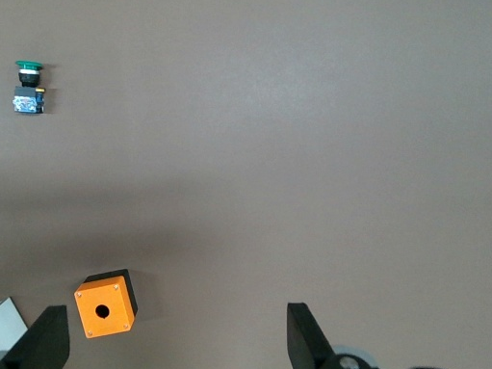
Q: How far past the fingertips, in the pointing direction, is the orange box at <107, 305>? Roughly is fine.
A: Approximately 0.39 m.
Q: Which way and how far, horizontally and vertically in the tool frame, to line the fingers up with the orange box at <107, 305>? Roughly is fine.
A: Left 0.13 m and down 0.19 m.
